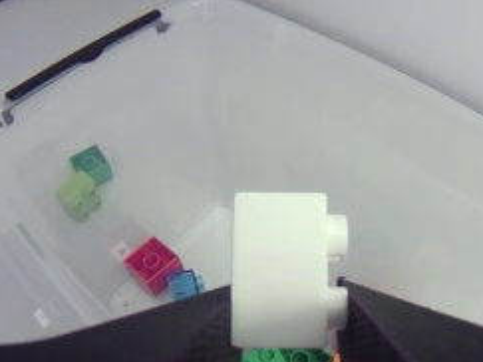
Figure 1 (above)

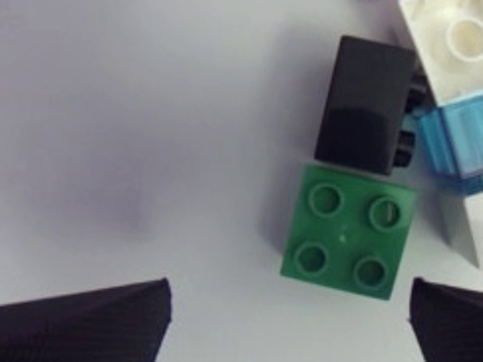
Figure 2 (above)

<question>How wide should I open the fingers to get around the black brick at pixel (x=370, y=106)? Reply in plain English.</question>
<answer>About 19 millimeters.</answer>
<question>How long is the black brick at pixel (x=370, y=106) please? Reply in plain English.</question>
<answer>About 31 millimeters.</answer>
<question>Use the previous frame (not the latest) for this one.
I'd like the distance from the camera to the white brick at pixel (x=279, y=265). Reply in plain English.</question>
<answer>It's about 93 millimeters away.</answer>
